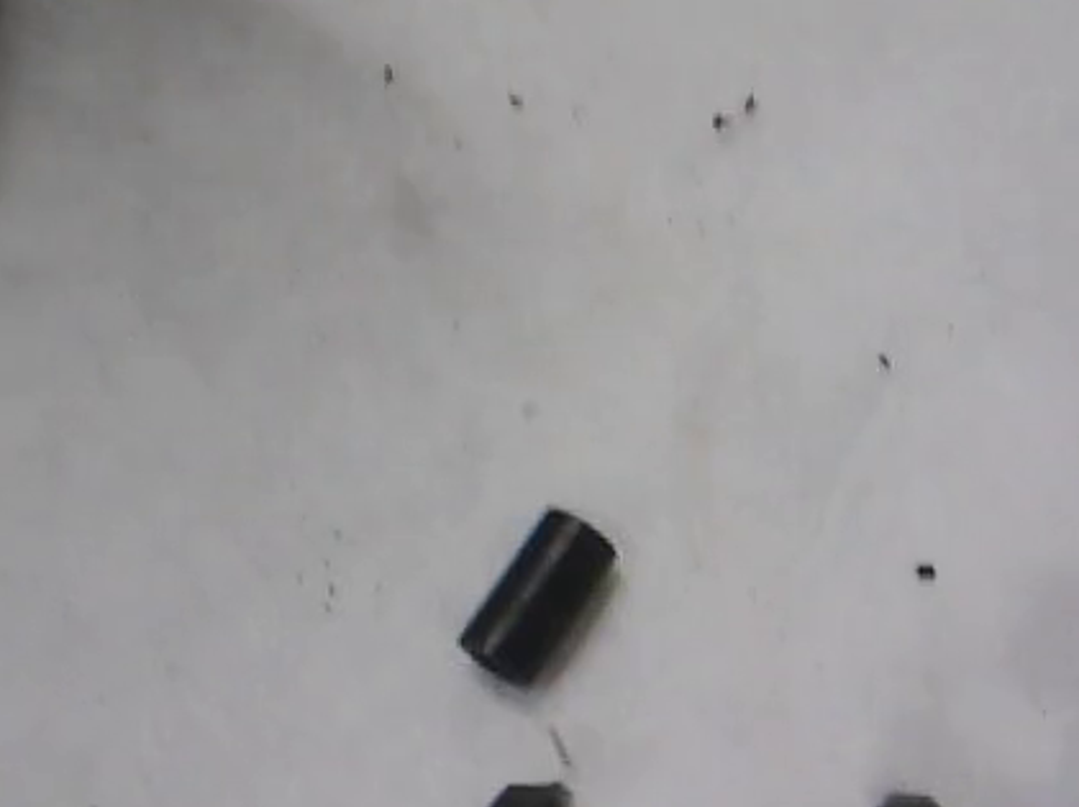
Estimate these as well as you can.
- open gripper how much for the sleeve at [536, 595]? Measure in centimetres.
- 1.9 cm
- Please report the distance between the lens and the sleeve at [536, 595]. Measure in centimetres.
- 26.0 cm
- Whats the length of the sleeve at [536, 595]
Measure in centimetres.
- 3.7 cm
